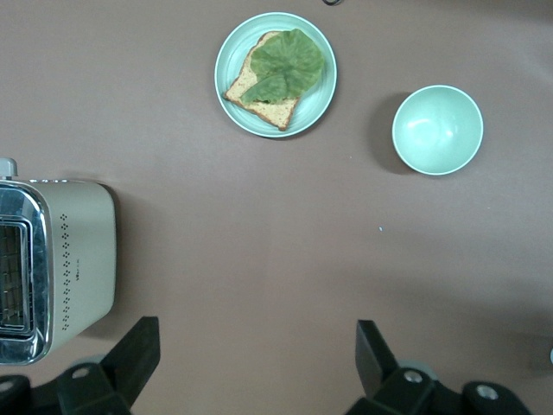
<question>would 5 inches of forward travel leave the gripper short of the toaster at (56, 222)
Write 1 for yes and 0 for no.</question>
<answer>1</answer>
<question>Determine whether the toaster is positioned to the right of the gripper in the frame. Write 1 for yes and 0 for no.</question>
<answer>0</answer>
